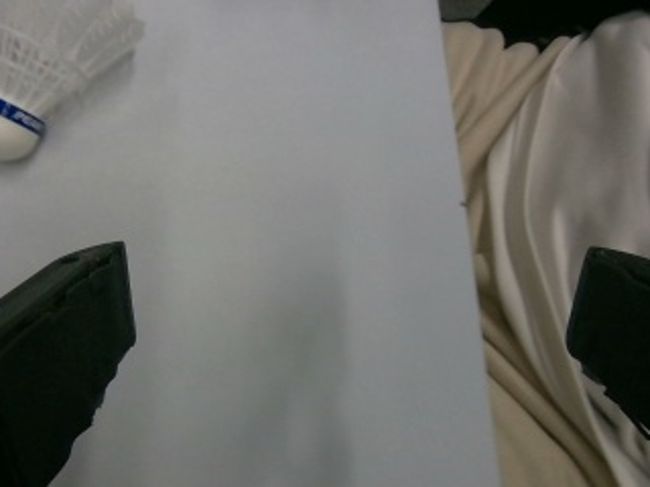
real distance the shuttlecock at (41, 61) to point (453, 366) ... 20.7 cm
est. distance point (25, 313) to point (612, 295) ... 9.5 cm
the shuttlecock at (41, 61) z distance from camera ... 16.5 cm
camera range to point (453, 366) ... 19.1 cm
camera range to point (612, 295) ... 7.9 cm
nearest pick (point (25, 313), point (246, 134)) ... point (25, 313)
